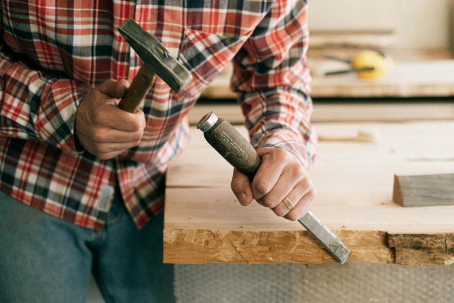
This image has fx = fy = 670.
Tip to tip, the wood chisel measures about 27 cm.
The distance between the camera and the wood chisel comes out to 93 cm.
